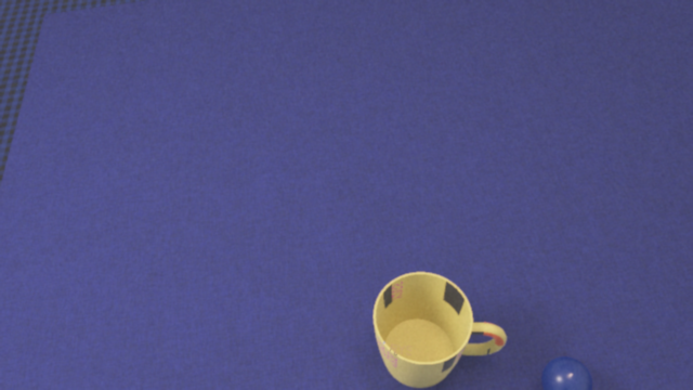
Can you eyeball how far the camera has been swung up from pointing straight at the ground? 36 deg
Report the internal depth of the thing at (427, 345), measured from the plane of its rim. 8 cm
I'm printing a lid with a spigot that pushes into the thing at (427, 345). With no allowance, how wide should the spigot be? 8 cm
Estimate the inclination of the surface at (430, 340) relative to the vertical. 90 deg
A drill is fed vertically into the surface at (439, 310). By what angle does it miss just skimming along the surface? 7 deg
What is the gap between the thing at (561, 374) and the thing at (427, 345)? 4 cm
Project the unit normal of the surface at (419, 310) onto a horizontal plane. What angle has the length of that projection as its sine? 82 deg
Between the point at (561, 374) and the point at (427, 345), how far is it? 12 cm
